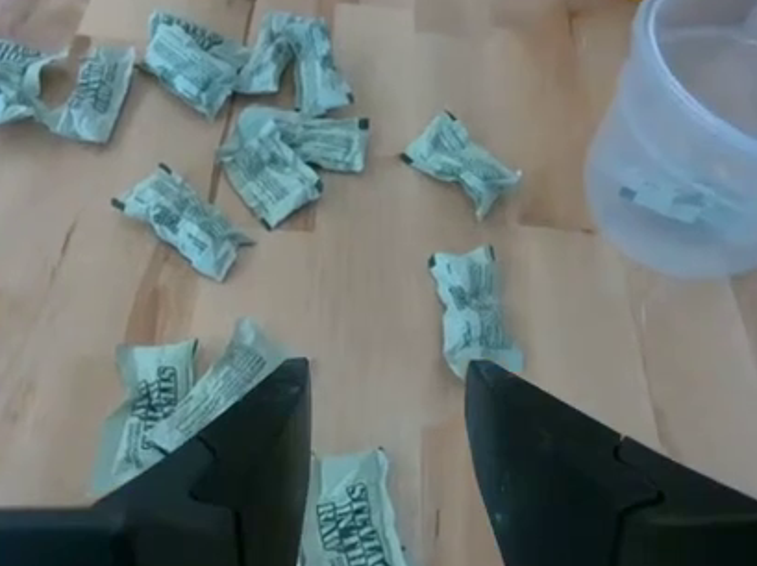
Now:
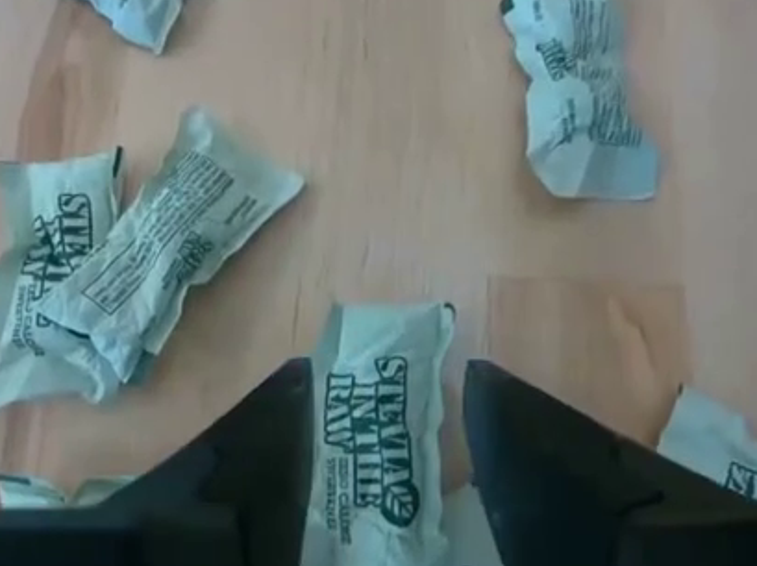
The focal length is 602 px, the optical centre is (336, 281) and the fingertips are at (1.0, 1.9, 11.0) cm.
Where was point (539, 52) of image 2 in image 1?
[450, 292]
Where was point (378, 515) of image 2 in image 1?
out of view
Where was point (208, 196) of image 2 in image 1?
[252, 372]
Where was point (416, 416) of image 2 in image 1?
[378, 518]
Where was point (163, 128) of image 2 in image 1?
[223, 328]
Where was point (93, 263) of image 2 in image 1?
[183, 410]
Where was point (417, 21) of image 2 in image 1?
[378, 269]
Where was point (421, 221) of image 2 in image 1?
[378, 392]
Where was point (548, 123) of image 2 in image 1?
[456, 334]
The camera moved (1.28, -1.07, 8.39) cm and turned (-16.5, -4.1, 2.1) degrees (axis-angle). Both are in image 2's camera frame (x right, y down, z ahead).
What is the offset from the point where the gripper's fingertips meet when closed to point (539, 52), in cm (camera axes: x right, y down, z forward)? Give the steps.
Same point in image 1: (450, 292)
Lens distortion: small
Without the rotation = (450, 292) rotated by (16.5, 4.1, -2.1) degrees = (498, 108)
Parallax in y = 108 − 52 = 56 px
Pixels from centre = 108 − 281 = -173 px
Depth = (focal length × move down − pixels from centre × move ahead) / parallax = (602 × (-1.07) − (-173) × 8.39) / 56 = (-644.14 − (-1451.47)) / 56 = 807.33 / 56 = 14.4 cm
Right of the camera = (x − centre x) × depth / focal length = (539 − 336) × 14.4 / 602 = 4.9 cm
Down from the camera = (y − centre y) × depth / focal length = (52 − 281) × 14.4 / 602 = -5.5 cm
Offset = (right, down, depth) − fingertips = (4.9, -5.5, 14.4) − (1.0, 1.9, 11.0) = (3.9, -7.4, 3.4) cm
If I closed now, would that point be between the fingertips? no
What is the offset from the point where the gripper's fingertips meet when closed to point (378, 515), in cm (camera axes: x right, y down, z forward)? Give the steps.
Same point in image 1: out of view, so can't triangulate
Depth by eye ≈ 11.3 cm
Right of the camera = (x − centre x) × depth / focal length = (378 − 336) × 11.3 / 602 = 0.8 cm
Down from the camera = (y − centre y) × depth / focal length = (515 − 281) × 11.3 / 602 = 4.4 cm
Offset = (right, down, depth) − fingertips = (0.8, 4.4, 11.3) − (1.0, 1.9, 11.0) = (-0.2, 2.5, 0.3) cm
If I closed now, would that point be between the fingertips? no
